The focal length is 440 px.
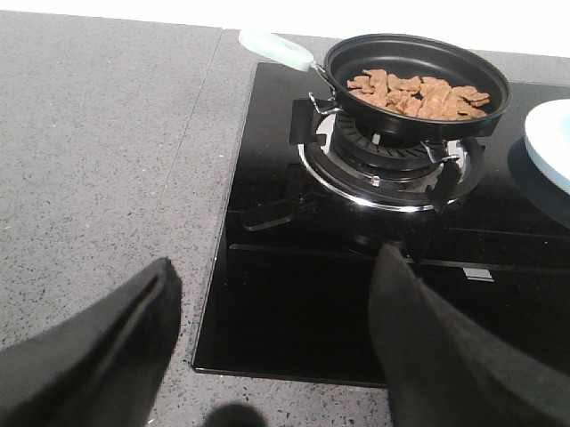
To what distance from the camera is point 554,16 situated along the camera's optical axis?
0.625 meters

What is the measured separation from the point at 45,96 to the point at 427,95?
40.9cm

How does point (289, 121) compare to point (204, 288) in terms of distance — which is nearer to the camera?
point (204, 288)

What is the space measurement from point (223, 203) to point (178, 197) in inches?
1.57

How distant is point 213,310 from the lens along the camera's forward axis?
1.008ft

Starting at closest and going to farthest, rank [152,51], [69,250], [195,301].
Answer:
[195,301] → [69,250] → [152,51]

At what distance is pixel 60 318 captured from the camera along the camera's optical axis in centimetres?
30.0

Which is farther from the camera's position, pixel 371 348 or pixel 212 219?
pixel 212 219

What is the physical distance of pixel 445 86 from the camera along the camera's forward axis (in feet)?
1.349

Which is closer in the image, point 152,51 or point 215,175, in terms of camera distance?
point 215,175

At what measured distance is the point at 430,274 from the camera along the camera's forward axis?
0.339 metres

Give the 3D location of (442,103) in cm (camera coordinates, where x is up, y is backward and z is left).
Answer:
(7.9, -38.3, -13.6)

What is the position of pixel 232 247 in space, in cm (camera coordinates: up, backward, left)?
(-4.3, -34.8, 4.3)

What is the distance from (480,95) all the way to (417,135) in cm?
10.3

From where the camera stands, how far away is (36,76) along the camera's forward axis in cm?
52.3

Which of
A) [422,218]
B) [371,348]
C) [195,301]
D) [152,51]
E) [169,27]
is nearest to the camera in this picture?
[371,348]

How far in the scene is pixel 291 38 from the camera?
64.2cm

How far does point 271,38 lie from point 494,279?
0.262 m

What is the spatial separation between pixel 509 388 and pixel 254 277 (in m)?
0.270

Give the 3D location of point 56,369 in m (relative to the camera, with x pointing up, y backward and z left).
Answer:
(-0.026, -0.065, 0.034)

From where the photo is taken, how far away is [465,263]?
34.8cm

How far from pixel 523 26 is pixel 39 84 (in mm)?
651

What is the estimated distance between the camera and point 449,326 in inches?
3.34
